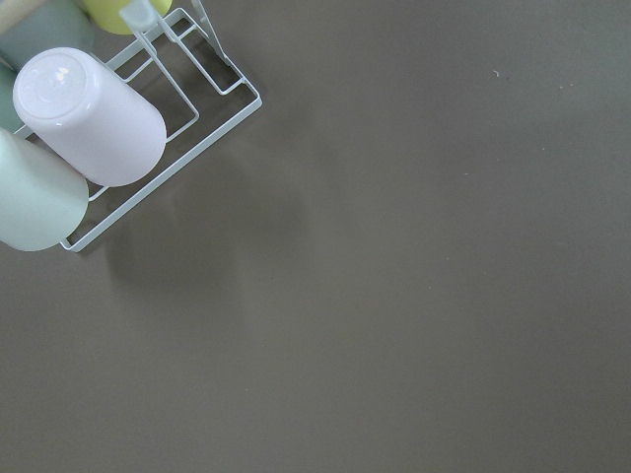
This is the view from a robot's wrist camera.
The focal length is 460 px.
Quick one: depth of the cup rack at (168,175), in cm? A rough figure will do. 43 centimeters.
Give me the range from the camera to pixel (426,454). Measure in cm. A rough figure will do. 37 centimeters.
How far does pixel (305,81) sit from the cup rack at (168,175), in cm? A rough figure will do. 16 centimeters.
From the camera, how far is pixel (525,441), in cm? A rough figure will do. 37 centimeters.
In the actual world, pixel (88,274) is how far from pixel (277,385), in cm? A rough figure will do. 20 centimeters.
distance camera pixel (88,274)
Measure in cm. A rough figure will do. 42 centimeters.
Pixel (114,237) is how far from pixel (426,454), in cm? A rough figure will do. 33 centimeters.
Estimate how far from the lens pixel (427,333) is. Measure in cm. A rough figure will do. 39 centimeters.
